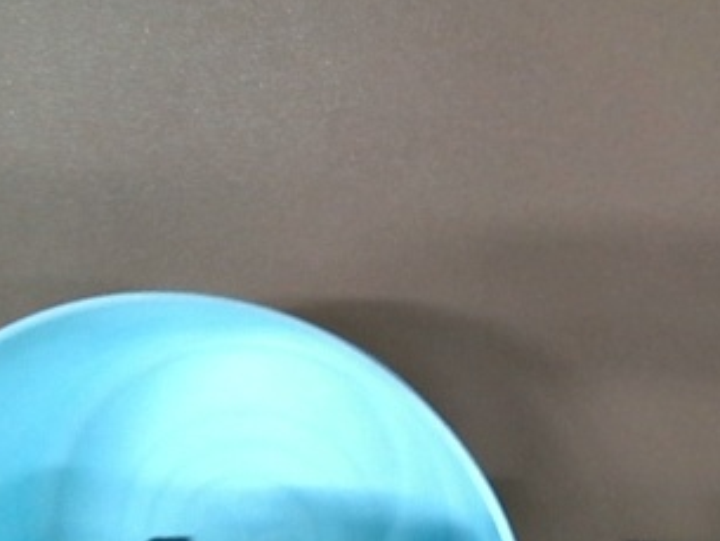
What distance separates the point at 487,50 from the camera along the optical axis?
0.603ft

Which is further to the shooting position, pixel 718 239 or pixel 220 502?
pixel 220 502

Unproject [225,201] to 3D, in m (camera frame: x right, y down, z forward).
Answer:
(-0.027, -0.014, 0.196)

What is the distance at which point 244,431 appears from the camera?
0.197 metres

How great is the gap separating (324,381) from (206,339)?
0.082 ft

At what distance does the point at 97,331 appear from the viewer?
0.571 feet

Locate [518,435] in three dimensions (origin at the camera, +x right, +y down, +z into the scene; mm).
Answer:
(34, 35, 191)

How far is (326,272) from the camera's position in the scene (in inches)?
7.63

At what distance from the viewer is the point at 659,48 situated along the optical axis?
0.584ft

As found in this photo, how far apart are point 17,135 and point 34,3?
28 mm

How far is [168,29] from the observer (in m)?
0.194

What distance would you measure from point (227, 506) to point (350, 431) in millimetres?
33

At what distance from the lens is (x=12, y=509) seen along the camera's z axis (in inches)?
7.59

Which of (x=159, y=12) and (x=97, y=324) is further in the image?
(x=159, y=12)

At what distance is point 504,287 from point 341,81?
0.177 feet

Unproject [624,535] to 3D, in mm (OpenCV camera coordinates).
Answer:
(56, 56, 190)

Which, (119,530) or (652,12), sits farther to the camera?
(119,530)

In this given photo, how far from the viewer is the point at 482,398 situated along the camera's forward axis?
191 millimetres

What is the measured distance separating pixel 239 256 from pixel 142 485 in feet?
0.175

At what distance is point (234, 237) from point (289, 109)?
0.029 metres

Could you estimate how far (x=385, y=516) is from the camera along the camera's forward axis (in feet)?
0.639
